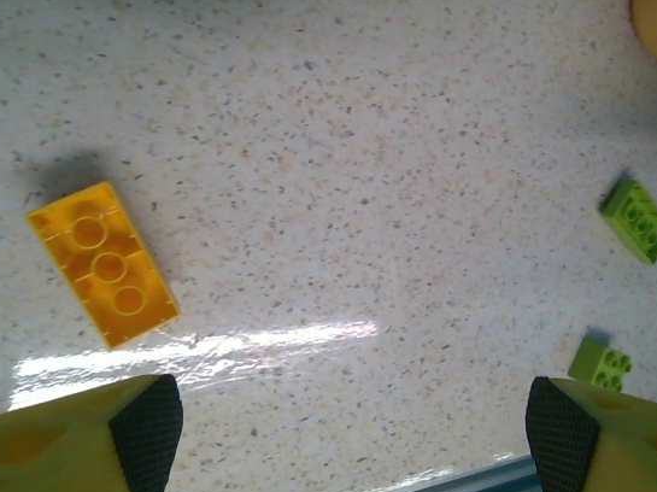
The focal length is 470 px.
Find the real distance, not the image one, between pixel (x=382, y=52) and pixel (x=213, y=78). Use cm.

The distance from pixel (x=382, y=52) to pixel (x=213, y=78) is 8.6 centimetres.

how far is pixel (x=39, y=33) from pixel (x=204, y=48) in real life
Use cm.

The actual distance between pixel (x=204, y=48) and pixel (x=39, y=33) is close to 6.2 centimetres.

Depth of pixel (x=192, y=0) from the viewer (cm)?

Pixel (x=192, y=0) lies at roughly 19.8 centimetres from the camera.

Pixel (x=382, y=52) or pixel (x=39, y=33), farther from camera?

Seen from the camera, of pixel (x=382, y=52) and pixel (x=39, y=33) the further one is pixel (x=382, y=52).

Pixel (x=22, y=369) and pixel (x=572, y=1): which is further from the camera?

Between pixel (x=22, y=369) and pixel (x=572, y=1), the object deeper in the scene is pixel (x=572, y=1).

Give an estimate of the distance between pixel (x=572, y=1) and pixel (x=22, y=369). Use cm.

As the crow flies, pixel (x=572, y=1) to pixel (x=22, y=369) is 34.8 centimetres.

